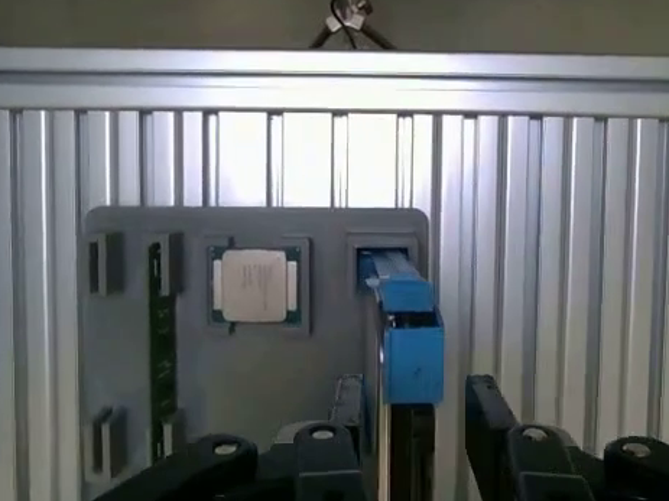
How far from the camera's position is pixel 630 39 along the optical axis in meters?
1.100

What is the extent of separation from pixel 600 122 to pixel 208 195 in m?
0.244

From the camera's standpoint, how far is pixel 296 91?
13.39 inches

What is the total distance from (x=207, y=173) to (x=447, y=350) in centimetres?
18.3

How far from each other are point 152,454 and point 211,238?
0.126 metres

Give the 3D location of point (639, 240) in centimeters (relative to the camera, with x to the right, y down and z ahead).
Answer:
(18.7, -0.6, 33.7)

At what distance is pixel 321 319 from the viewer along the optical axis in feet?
1.137

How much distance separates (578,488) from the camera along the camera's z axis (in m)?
0.085

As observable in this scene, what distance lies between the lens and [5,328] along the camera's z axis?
1.201 feet

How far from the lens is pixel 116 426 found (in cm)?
34.8

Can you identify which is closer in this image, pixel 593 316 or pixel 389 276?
pixel 389 276

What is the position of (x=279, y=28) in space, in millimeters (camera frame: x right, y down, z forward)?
(-111, -453, 1142)

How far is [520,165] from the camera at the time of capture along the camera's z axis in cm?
33.7

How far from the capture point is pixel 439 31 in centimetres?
111.9

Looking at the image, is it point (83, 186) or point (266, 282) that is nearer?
point (266, 282)

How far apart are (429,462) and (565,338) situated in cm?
18.2

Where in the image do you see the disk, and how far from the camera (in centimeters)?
[405, 342], 18.9 centimeters

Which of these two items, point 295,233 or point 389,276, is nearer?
point 389,276
